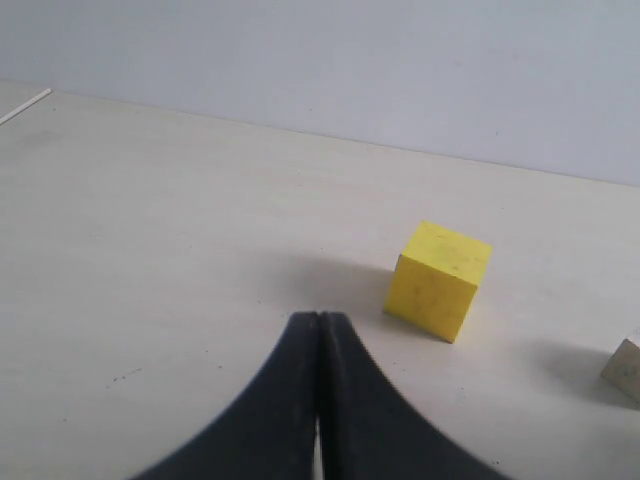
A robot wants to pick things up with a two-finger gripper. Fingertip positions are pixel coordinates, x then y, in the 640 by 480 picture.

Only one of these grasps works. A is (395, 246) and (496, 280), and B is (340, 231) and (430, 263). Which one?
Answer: A

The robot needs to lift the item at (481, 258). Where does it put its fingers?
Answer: [[390, 259], [487, 301]]

